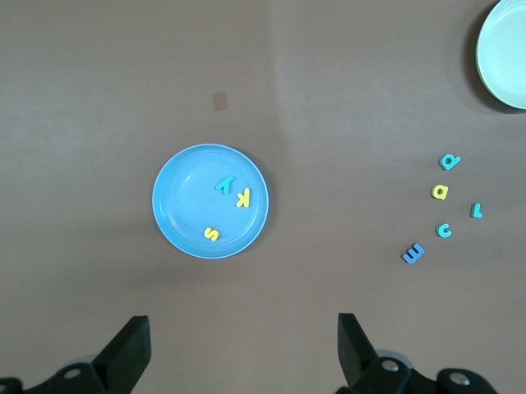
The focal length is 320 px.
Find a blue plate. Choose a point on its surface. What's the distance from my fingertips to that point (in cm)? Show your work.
Where the fingertips would meet: at (245, 320), depth ≈ 16.4 cm
Blue plate: at (196, 200), depth ≈ 56.1 cm
Ahead = object depth − fingertip depth = 56.1 − 16.4 = 39.7 cm
Right of the fingertips ≈ -11.2 cm
Down from the fingertips ≈ -6.2 cm
Total distance = √(ahead² + right² + down²) = √(39.7² + (-11.2)² + (-6.2)²) = 41.7 cm
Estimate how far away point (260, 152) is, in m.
0.556
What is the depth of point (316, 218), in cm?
57.2
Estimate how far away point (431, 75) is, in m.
0.543
